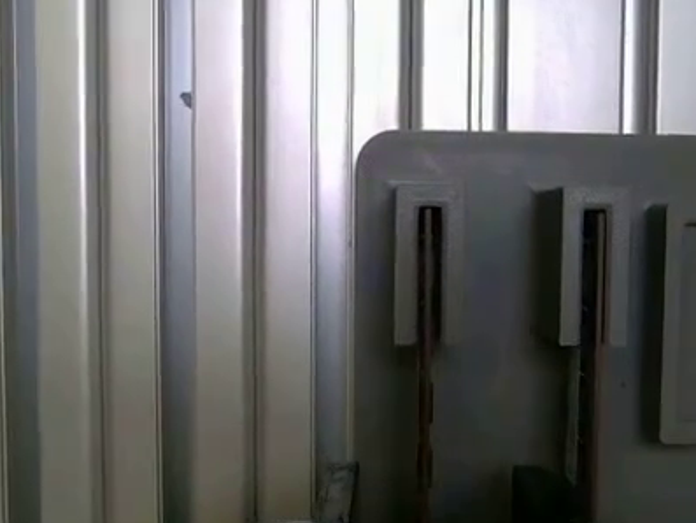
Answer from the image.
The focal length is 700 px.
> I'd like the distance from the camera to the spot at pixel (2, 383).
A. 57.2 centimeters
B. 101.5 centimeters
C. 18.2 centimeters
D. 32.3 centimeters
C
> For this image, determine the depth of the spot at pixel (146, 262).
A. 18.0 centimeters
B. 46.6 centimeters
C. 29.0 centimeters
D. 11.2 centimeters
A
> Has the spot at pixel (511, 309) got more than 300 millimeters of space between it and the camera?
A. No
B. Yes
A
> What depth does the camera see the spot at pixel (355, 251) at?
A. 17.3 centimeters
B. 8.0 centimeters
A
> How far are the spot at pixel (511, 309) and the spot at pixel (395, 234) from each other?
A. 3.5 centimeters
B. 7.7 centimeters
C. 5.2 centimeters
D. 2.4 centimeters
A
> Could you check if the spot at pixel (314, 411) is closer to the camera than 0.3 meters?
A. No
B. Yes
B
